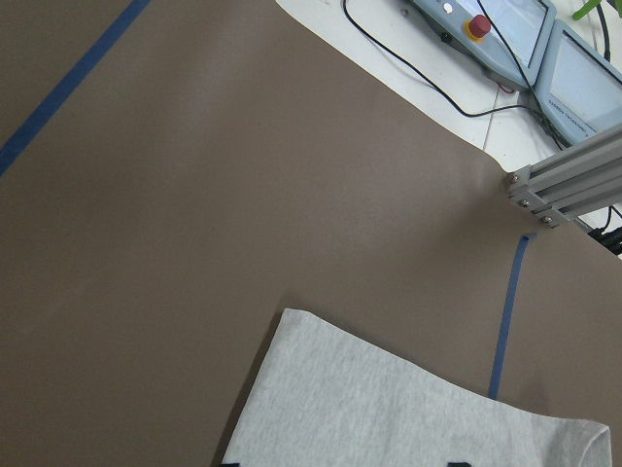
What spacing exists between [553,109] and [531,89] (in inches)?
1.90

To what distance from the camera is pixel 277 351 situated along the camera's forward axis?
30.7 centimetres

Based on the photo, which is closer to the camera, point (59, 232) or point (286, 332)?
point (59, 232)

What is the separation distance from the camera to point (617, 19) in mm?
919

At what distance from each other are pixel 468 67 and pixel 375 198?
39.4cm

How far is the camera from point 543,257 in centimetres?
45.6

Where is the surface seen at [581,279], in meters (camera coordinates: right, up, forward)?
(0.283, -0.046, 0.472)

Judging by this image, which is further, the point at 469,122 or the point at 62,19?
the point at 469,122

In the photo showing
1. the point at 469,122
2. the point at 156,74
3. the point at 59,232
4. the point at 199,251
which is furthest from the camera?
the point at 469,122

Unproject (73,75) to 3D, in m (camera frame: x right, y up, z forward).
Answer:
(-0.161, 0.109, 0.305)

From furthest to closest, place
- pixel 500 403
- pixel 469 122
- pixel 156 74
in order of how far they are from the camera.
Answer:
pixel 469 122, pixel 500 403, pixel 156 74

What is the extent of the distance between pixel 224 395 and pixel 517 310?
0.281 metres

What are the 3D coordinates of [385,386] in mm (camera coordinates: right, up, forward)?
(55, -112, 338)

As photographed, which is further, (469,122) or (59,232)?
(469,122)

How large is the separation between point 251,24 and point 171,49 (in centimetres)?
7.7

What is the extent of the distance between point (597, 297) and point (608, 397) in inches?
3.96

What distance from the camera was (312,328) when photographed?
0.322 meters

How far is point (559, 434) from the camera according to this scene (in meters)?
0.396

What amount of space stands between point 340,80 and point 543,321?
29.6 centimetres

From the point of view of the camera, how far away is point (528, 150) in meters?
0.669

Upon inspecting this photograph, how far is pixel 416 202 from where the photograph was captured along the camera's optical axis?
404 mm

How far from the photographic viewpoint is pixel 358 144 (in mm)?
395

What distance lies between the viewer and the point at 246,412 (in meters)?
0.287
